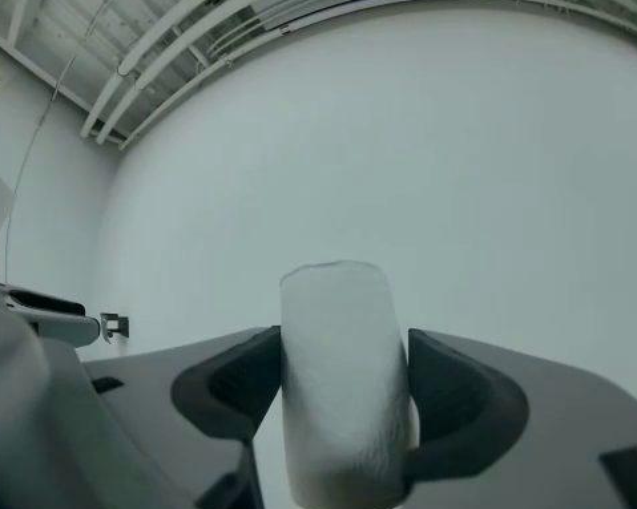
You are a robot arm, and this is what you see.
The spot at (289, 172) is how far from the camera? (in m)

about 0.548 meters

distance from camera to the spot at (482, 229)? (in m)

about 0.328 meters

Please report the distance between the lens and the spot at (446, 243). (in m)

about 0.354 meters

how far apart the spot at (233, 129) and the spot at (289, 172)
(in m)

about 0.427 meters

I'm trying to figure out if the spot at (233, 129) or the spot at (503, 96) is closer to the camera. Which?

the spot at (503, 96)

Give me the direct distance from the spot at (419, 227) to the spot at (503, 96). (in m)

about 0.521 meters

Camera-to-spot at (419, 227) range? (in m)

about 0.382 meters

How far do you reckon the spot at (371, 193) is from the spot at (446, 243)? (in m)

about 0.201 meters

